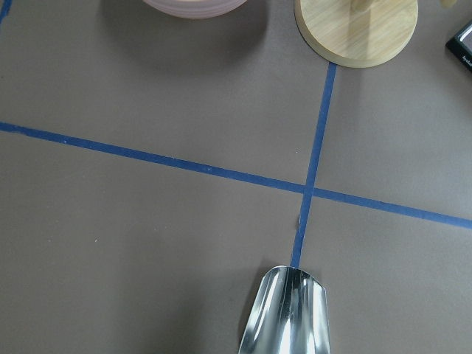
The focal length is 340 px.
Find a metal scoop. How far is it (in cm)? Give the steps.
Pixel: (287, 322)
Endpoints: (251, 310), (326, 310)
Size in the image = 326 - 251 = 75 px
Real size: about 8.2 cm
Depth = focal length * real size / size in the image = 340 * 8.2 / 75 = 37.2 cm
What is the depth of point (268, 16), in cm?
42.1
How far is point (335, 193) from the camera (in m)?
0.401
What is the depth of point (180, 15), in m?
0.360
